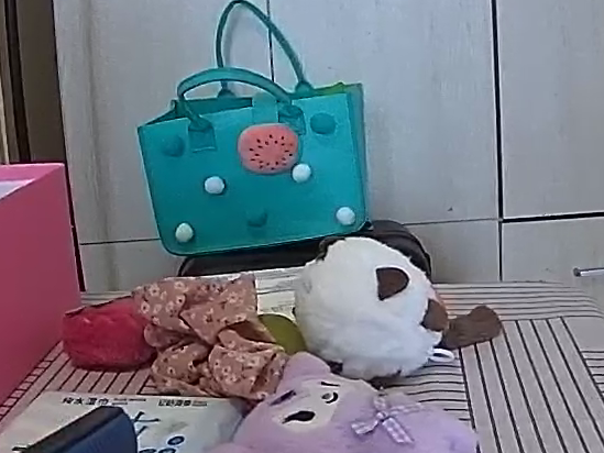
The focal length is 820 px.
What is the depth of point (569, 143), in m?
1.265
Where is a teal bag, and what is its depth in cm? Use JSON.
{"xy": [272, 164], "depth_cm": 105.3}
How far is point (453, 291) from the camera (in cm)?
57.4
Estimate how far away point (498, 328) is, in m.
0.490
